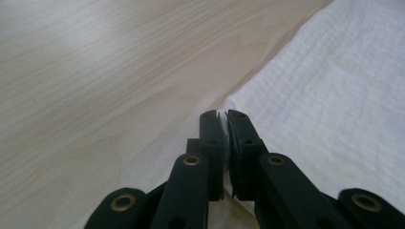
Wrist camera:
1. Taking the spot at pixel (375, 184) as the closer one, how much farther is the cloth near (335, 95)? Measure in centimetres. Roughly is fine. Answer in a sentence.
Taking the spot at pixel (375, 184) as the reference, the cloth near (335, 95) is farther away by 3 cm.
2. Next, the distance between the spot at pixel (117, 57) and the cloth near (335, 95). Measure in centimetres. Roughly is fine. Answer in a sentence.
The spot at pixel (117, 57) and the cloth near (335, 95) sit about 16 cm from each other.
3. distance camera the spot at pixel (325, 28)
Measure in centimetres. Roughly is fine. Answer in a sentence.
The distance from the camera to the spot at pixel (325, 28) is 19 cm.
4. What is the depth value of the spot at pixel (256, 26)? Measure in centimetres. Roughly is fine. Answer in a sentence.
From the viewpoint of this photo, the spot at pixel (256, 26) is 18 cm away.
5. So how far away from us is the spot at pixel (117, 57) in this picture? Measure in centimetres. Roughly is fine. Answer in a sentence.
The spot at pixel (117, 57) lies at roughly 15 cm from the camera.
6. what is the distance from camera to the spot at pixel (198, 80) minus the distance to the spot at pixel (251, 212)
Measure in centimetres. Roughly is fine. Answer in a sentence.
Subtracting the depth of the spot at pixel (251, 212) from that of the spot at pixel (198, 80) gives 5 cm.
